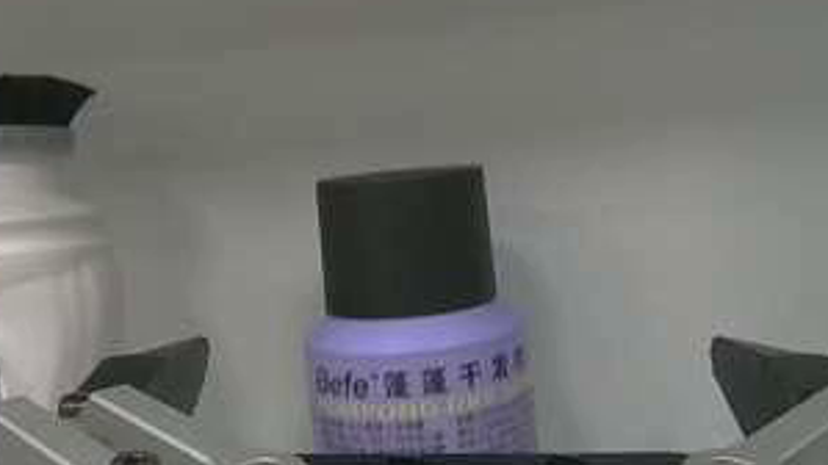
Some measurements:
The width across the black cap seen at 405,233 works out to 3.2 centimetres.
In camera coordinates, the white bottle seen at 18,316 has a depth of 20.4 centimetres.
